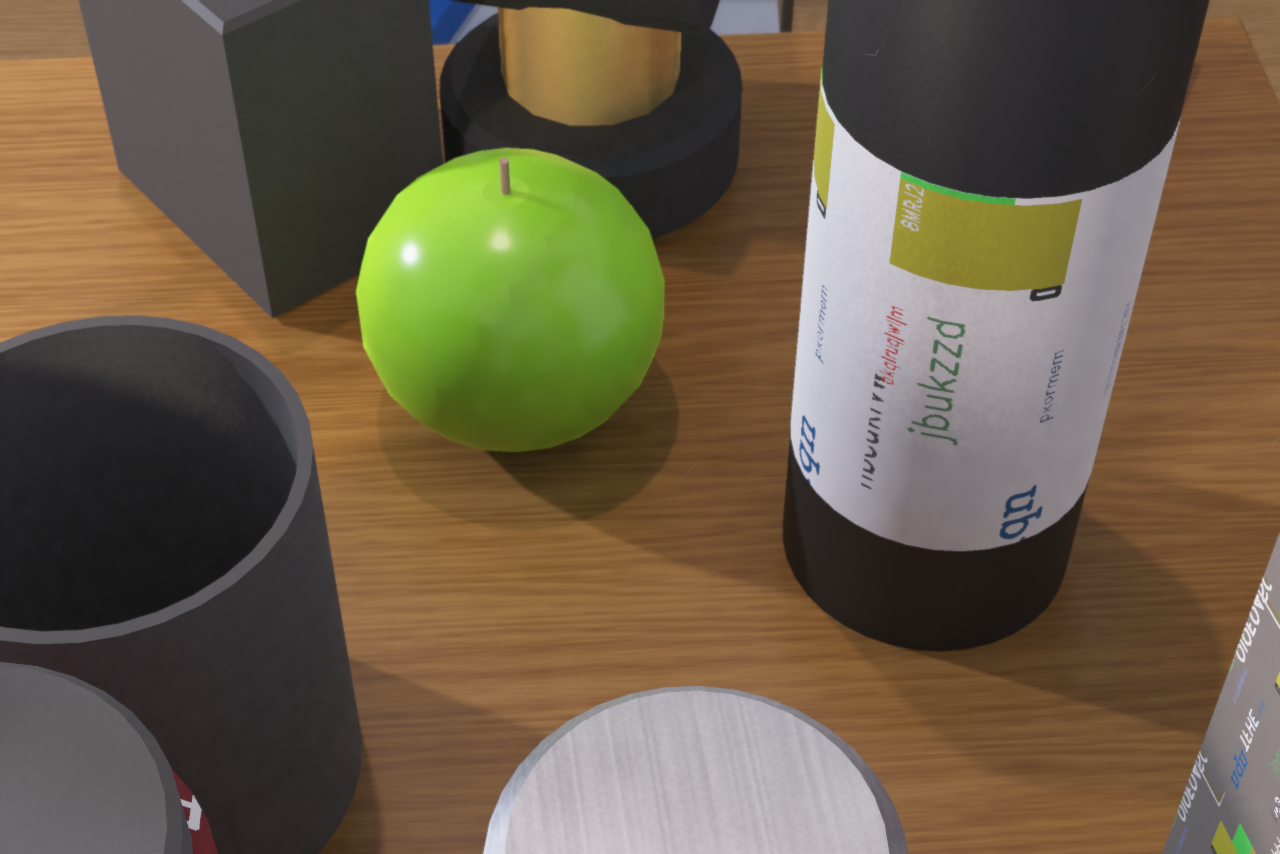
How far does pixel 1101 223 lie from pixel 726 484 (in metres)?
0.165

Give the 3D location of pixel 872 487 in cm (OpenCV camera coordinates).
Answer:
(5.5, 1.4, 47.6)

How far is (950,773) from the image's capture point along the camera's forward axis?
48.6 cm

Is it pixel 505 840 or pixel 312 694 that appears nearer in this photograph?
pixel 505 840

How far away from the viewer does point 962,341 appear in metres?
0.432

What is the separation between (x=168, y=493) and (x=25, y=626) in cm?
4.8

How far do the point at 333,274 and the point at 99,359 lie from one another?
0.158m

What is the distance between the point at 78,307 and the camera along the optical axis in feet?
1.958

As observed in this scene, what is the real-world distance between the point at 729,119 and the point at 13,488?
0.825 ft

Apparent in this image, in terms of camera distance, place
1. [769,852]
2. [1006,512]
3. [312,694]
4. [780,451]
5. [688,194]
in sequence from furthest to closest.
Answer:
[688,194]
[780,451]
[1006,512]
[312,694]
[769,852]

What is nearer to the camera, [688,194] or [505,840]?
[505,840]

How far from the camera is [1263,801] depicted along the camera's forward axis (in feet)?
1.214

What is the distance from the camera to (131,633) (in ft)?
1.251

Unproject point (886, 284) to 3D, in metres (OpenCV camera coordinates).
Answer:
(0.053, -0.030, 0.430)

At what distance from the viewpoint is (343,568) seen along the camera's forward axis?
0.529m

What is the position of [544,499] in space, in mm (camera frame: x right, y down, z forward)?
(-26, 20, 546)

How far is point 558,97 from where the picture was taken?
596 mm

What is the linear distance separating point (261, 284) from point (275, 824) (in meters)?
0.191

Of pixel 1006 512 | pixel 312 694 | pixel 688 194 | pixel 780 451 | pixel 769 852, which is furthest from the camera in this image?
pixel 688 194

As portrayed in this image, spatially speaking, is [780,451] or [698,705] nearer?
[698,705]

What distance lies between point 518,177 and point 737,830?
22.4 centimetres

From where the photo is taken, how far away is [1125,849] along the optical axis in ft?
1.549

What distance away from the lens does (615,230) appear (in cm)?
52.0
